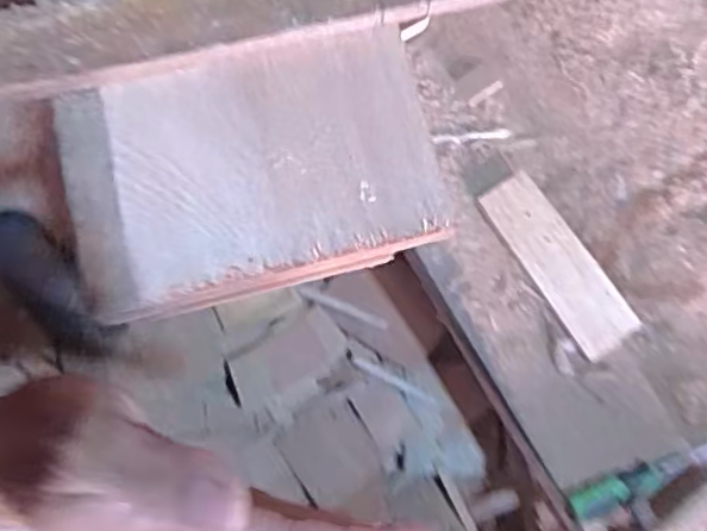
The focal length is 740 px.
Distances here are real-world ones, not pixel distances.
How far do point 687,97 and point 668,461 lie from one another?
634mm

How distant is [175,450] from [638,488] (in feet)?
2.089

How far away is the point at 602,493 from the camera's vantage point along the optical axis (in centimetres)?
77.8

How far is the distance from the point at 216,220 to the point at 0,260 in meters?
0.928

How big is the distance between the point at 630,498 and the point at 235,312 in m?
0.562

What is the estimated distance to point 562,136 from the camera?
3.799 feet

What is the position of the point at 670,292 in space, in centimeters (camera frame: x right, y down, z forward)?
(47.8, 3.6, 111.4)

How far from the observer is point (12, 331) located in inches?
42.99

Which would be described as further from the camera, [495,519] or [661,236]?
[661,236]

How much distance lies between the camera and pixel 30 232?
1140 millimetres

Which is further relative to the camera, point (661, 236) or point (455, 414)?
point (661, 236)

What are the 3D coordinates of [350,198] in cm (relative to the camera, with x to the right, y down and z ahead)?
(-0.1, -3.0, 31.7)

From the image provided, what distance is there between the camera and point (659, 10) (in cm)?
119.0

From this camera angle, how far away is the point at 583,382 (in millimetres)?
816

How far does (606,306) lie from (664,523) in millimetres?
216

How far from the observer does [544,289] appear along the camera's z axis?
2.679 feet

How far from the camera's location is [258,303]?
1.067m

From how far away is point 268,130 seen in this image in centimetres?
32.0

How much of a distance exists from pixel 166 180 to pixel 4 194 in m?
0.955

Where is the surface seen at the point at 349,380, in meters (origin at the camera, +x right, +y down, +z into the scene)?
(-0.004, 0.149, 1.030)
